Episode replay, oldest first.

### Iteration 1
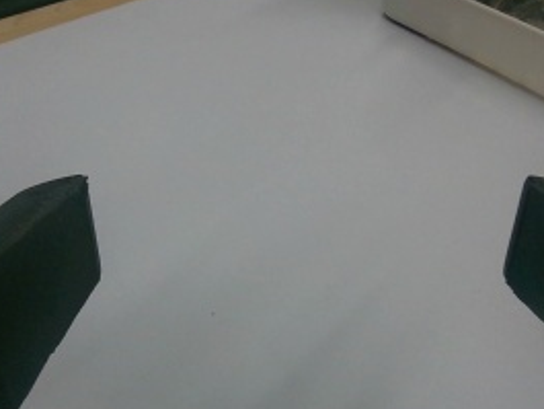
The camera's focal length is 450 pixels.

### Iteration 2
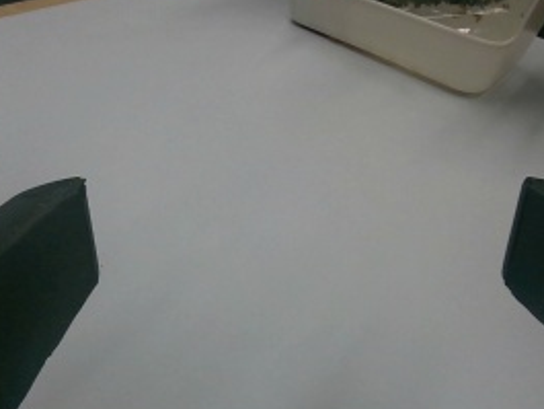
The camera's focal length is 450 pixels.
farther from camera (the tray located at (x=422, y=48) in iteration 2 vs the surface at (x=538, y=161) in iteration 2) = tray located at (x=422, y=48) in iteration 2
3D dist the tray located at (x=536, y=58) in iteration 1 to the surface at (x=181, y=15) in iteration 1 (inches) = 11.8
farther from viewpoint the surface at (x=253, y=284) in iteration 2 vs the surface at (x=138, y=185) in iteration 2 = surface at (x=138, y=185) in iteration 2
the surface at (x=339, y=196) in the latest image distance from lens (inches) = 10.8
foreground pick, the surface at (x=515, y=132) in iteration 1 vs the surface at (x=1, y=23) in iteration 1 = surface at (x=515, y=132) in iteration 1
